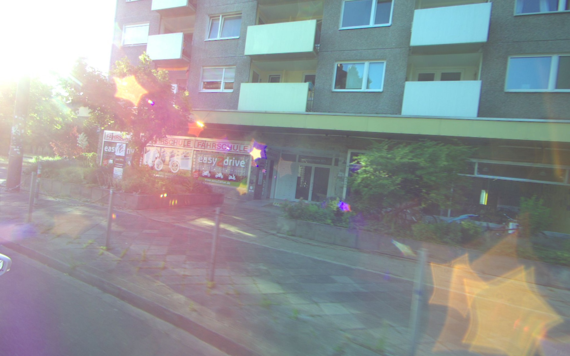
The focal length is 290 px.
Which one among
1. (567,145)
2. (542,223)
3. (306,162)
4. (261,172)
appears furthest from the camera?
(306,162)

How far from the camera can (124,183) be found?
29.2ft

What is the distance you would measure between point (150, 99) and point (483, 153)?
12495mm

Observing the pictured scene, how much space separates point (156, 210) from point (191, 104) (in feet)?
21.1

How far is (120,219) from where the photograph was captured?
7118 mm

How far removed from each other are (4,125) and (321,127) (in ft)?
113

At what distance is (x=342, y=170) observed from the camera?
1306cm

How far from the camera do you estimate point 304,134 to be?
13.7 metres

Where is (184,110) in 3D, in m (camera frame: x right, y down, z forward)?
(-4.65, -3.32, 13.41)

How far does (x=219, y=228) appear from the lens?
7.38m

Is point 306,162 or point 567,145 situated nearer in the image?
point 567,145

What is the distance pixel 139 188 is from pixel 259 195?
22.4 ft

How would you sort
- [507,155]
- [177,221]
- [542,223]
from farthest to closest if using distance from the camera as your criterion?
[507,155]
[177,221]
[542,223]

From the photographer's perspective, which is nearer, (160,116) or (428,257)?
(428,257)

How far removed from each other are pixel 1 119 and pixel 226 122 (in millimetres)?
30114

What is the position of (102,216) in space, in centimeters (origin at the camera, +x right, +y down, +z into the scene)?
(-455, 72, 726)

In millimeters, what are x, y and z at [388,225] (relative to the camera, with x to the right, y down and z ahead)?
(2409, 889, 6938)

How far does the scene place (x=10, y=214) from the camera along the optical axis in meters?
6.44

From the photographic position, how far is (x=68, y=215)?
22.5ft

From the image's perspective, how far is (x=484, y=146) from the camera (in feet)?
36.1

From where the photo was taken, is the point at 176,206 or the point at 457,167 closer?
the point at 457,167

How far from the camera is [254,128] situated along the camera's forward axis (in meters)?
13.8

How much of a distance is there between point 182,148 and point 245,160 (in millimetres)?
4061
